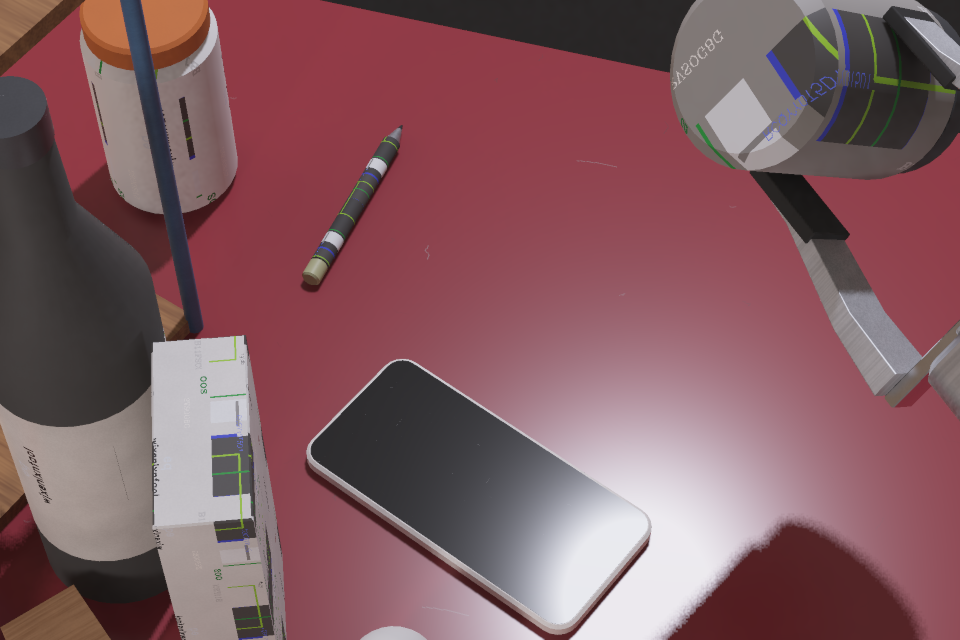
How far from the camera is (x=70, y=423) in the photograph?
2.724ft

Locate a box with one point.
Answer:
[214, 493]

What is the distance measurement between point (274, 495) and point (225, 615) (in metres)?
0.161

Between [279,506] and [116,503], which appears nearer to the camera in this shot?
[116,503]

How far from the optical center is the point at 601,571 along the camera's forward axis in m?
0.953

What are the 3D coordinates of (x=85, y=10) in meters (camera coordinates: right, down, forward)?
(-0.194, -0.152, 1.005)

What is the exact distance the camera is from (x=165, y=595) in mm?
955

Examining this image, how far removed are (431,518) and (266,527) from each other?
133 mm

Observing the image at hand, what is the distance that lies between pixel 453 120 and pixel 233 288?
0.162 meters

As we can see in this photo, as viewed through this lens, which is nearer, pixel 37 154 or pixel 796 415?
pixel 37 154

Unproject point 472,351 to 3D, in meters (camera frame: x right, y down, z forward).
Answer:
(-0.004, 0.016, 1.037)

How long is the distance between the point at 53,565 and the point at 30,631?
2.16 inches

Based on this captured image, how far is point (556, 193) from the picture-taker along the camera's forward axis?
43.24 inches

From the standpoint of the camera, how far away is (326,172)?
3.634ft

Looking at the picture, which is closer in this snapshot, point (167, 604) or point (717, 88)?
point (717, 88)

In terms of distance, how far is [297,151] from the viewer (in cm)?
111.7

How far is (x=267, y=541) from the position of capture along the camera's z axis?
0.853 m

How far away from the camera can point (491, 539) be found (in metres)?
0.963

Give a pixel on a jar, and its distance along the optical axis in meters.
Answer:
[181, 97], 1.016 meters
